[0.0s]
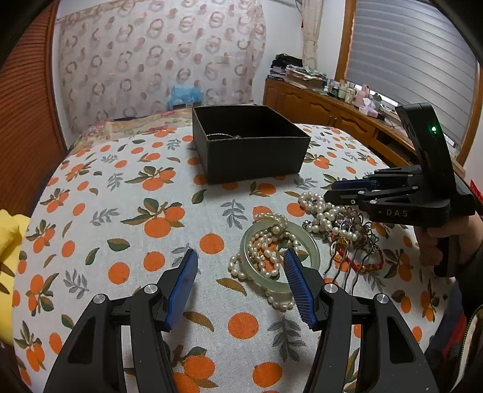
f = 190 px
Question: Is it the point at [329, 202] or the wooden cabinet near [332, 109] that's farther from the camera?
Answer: the wooden cabinet near [332, 109]

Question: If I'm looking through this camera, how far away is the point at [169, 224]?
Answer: about 167 millimetres

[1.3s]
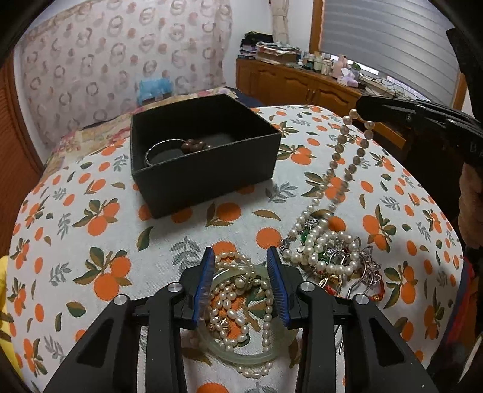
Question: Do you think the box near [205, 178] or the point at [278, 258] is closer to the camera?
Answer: the point at [278, 258]

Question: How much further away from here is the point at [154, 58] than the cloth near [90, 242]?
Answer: about 1129 millimetres

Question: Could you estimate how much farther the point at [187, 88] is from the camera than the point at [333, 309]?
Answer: about 1604 millimetres

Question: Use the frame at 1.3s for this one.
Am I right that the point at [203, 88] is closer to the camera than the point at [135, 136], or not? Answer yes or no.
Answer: no

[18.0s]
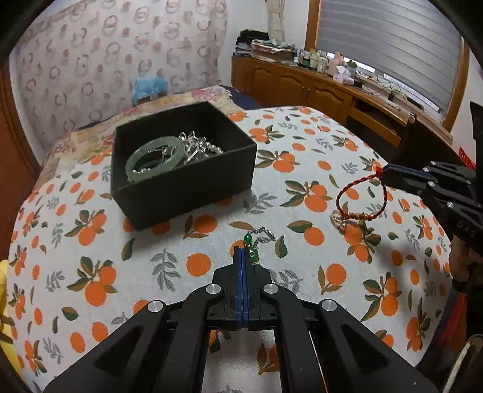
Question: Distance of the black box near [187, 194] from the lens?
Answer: about 156 millimetres

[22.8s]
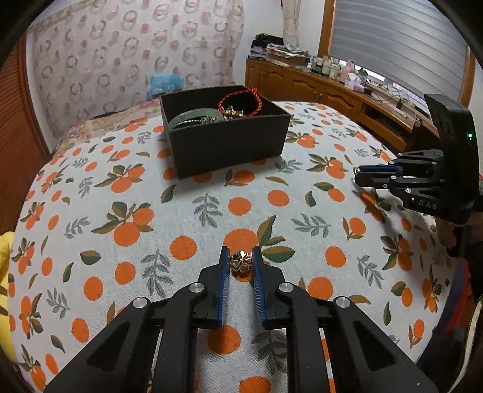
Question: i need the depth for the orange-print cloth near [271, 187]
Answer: about 185 millimetres

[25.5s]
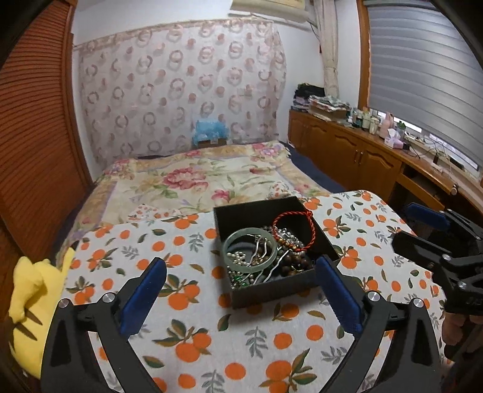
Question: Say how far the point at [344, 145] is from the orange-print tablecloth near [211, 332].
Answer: about 1645 millimetres

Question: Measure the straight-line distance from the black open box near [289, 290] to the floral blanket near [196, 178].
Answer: about 923 millimetres

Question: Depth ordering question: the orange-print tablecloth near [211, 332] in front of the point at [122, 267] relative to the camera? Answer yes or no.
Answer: yes

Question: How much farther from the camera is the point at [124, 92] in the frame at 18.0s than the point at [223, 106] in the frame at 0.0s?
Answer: 1080 millimetres

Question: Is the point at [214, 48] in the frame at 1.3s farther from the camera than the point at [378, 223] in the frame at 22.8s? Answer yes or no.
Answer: yes

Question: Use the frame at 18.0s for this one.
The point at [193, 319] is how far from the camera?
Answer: about 60 millimetres

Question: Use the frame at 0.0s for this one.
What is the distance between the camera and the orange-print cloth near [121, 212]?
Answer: about 168 millimetres

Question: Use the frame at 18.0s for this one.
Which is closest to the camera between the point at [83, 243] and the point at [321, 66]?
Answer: the point at [83, 243]

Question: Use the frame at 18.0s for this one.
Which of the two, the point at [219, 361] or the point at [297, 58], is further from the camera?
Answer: the point at [297, 58]

